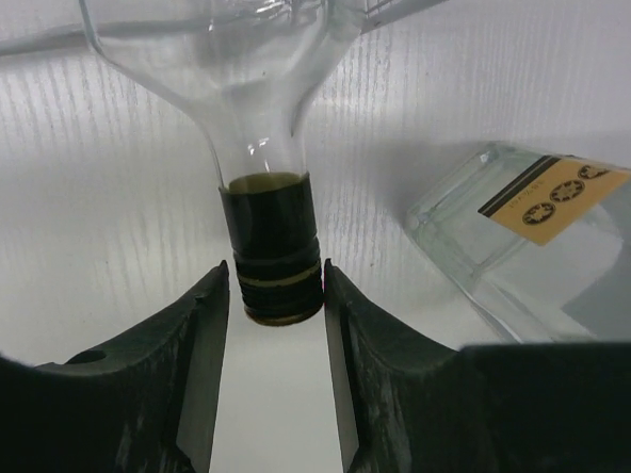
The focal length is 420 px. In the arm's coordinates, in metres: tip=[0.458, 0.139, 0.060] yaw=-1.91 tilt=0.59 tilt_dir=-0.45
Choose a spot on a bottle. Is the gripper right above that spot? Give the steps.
Bottle: pixel (526, 227)
Going straight down, the gripper lands at: (275, 274)
Gap right in the image ≈ 0.075 m
Gap up in the image ≈ 0.023 m
Image right, in the arm's axes = (cos(yaw), sin(yaw)) = (cos(-1.91), sin(-1.91)) = (-0.333, -0.943)
Image up, in the arm's axes = (-sin(yaw), cos(yaw)) = (0.943, -0.333)
Move = gap right × image right + gap up × image up = 0.075 × (-0.333, -0.943) + 0.023 × (0.943, -0.333) = (-0.003, -0.078) m
Goal = tip + move = (0.458, 0.139) + (-0.003, -0.078) = (0.455, 0.061) m
Length of the move = √((-0.003)² + (-0.078)²) = 0.078 m
Lined up (within 0.02 m)? 0.078 ≥ 0.02, so no
